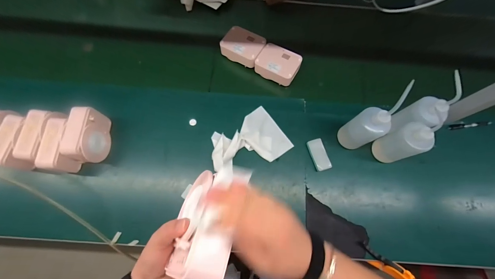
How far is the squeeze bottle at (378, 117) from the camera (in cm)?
56.3
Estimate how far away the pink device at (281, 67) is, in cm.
71.5
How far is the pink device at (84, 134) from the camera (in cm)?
59.1
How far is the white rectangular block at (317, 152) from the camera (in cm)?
64.5
